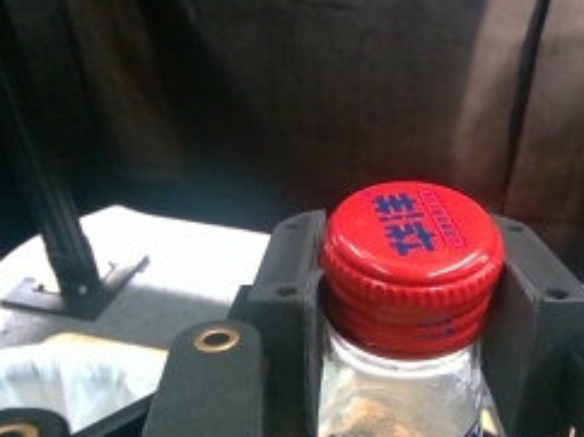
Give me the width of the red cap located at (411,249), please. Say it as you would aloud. three centimetres
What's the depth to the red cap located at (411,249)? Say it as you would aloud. nine centimetres
